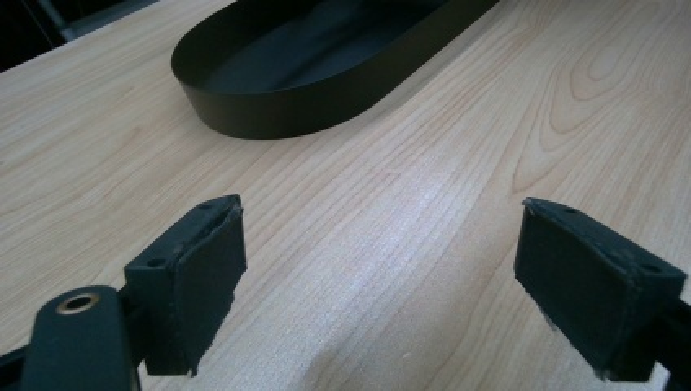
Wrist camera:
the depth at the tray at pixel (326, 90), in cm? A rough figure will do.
19 centimeters
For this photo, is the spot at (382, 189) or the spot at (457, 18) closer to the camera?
the spot at (382, 189)
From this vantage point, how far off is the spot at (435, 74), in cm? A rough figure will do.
22 centimeters
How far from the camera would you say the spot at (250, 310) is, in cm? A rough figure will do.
14 centimeters
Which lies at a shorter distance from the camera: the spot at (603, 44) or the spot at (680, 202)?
the spot at (680, 202)
